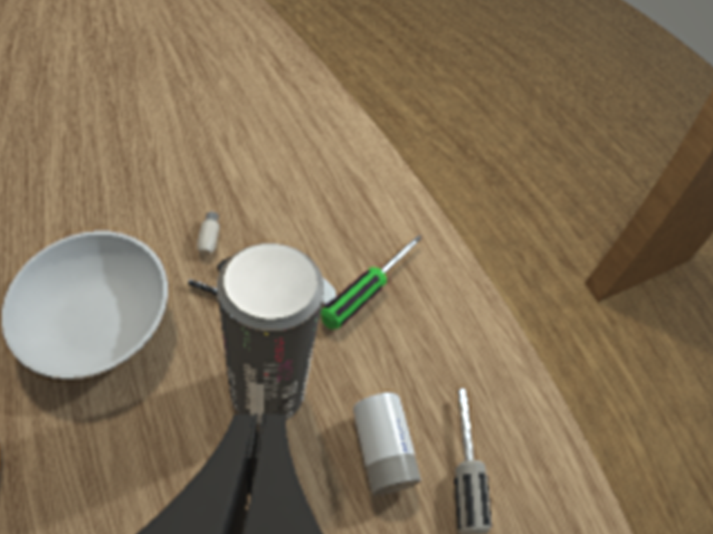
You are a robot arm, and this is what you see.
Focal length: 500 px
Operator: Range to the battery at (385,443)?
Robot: roughly 29.8cm
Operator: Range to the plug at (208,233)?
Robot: roughly 40.3cm
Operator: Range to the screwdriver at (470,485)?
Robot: roughly 29.8cm
